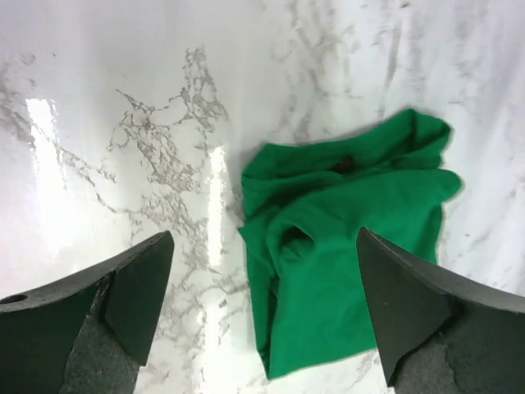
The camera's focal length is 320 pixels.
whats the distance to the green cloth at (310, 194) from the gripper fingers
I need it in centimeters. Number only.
8.1
